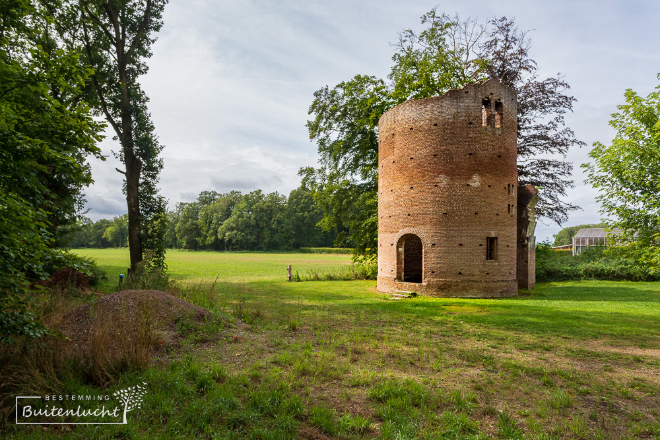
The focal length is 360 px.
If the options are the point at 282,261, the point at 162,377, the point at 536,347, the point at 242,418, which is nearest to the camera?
the point at 242,418

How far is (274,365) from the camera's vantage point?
6.65 metres

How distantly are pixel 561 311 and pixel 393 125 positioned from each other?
1063cm

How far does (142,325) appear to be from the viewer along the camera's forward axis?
6594 millimetres

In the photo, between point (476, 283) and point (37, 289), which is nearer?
point (37, 289)

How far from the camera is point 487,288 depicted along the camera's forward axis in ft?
52.1

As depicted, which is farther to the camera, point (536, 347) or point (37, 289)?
point (536, 347)

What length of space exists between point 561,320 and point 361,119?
16445 millimetres

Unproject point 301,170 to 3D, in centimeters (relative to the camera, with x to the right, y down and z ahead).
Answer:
(-201, -355, 2612)

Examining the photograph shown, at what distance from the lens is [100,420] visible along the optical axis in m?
4.49

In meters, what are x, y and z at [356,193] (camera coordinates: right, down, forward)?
(1.80, -1.82, 25.08)

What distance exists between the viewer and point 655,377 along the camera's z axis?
6.54 metres

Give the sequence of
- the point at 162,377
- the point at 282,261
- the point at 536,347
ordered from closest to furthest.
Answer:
the point at 162,377, the point at 536,347, the point at 282,261

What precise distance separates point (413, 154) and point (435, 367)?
11779 millimetres

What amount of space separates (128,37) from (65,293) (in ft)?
45.8

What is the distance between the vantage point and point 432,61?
23438mm

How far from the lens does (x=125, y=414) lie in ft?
15.3

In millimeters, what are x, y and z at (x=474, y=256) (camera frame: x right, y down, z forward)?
(6304, 1608, 15836)

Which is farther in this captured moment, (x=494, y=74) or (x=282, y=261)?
(x=282, y=261)

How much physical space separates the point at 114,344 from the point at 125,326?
463mm

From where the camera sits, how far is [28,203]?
203 inches

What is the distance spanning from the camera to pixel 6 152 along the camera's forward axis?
4.64m

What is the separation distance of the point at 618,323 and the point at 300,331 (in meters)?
9.72
